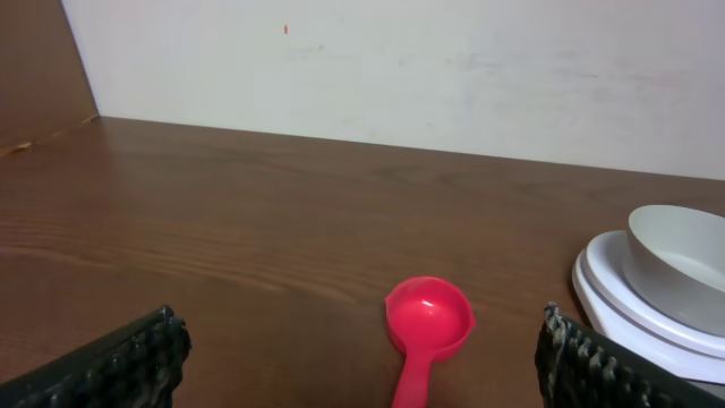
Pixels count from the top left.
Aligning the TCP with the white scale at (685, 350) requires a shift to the right.
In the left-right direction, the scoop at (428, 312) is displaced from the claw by 5 centimetres right.
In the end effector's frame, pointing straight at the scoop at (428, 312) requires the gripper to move down.
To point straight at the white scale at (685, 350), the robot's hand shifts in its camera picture down.
